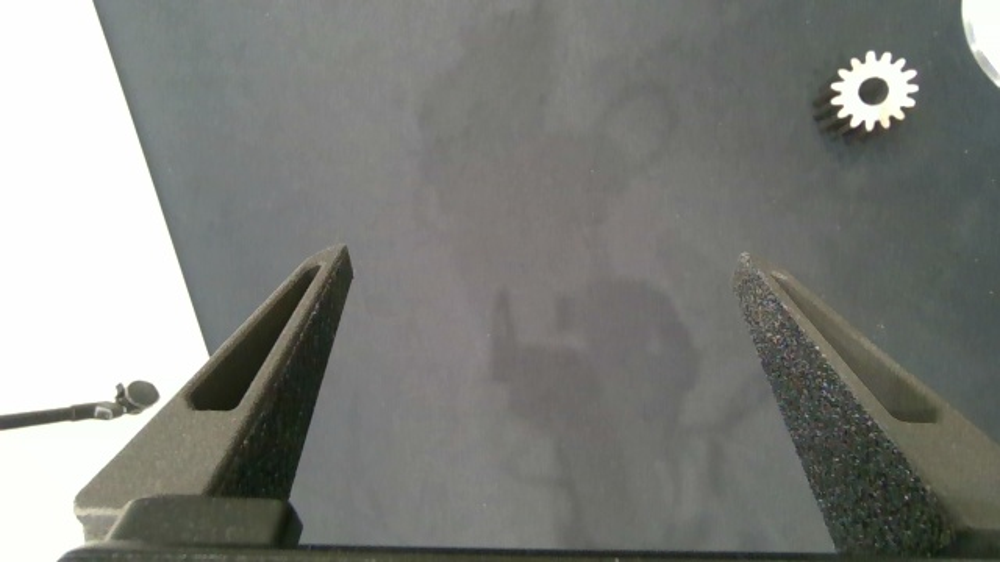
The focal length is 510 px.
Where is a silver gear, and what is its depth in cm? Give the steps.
Location: (860, 114)
Edge pixels: (874, 52), (874, 128)
Apparent span = 128 − 52 = 76 px
Actual span ≈ 4.1 cm
Distance = focal length × actual span ÷ apparent span = 510 × 4.1 ÷ 76 = 27.5 cm
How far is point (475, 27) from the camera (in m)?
0.34
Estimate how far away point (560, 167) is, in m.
0.33
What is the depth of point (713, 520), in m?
0.32
